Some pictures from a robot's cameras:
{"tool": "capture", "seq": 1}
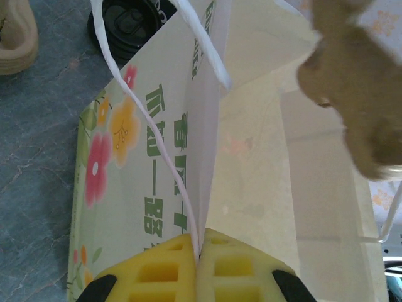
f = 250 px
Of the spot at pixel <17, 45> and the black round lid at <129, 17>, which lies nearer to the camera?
the spot at pixel <17, 45>
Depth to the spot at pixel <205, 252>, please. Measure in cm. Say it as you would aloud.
seven centimetres
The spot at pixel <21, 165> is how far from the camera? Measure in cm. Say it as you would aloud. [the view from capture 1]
twenty-seven centimetres
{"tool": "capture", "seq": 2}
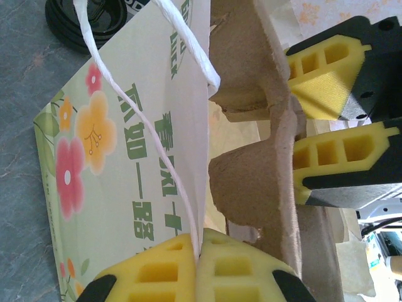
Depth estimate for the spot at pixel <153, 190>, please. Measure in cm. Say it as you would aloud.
twelve centimetres
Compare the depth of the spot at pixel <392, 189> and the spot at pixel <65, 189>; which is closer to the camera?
the spot at pixel <392, 189>
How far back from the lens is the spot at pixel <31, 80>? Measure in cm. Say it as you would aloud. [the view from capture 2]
thirty centimetres
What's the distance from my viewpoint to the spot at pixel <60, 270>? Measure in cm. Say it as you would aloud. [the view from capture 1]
twenty-seven centimetres
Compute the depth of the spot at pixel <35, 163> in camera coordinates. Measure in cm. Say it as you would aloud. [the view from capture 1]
twenty-eight centimetres
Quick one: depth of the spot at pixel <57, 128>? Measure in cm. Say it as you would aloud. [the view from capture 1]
thirty centimetres
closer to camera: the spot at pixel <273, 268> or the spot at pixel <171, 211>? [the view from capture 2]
the spot at pixel <273, 268>
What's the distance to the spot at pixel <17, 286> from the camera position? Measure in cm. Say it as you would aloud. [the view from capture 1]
twenty-five centimetres
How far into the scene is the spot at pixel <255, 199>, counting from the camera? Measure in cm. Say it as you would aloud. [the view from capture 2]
ten centimetres
